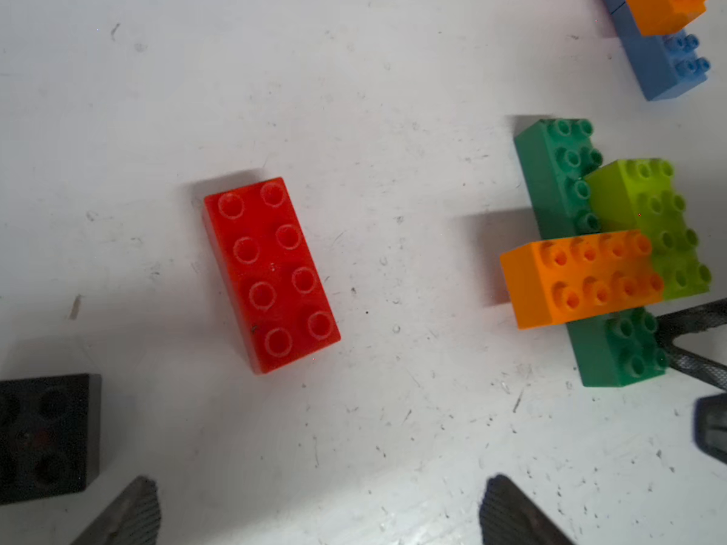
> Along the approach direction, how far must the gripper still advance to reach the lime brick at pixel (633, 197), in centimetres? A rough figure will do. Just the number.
12
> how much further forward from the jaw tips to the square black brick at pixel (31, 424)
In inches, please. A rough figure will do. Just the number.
1
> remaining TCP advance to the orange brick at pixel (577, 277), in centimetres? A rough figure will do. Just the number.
8
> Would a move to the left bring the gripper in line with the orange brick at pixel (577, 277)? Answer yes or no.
No.
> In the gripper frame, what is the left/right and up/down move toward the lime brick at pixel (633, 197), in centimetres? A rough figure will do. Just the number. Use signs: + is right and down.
(14, -3)
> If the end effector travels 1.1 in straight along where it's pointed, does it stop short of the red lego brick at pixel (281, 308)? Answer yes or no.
Yes.
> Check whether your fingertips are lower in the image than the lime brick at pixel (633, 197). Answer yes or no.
Yes.
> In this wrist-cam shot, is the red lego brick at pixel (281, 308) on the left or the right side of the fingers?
left
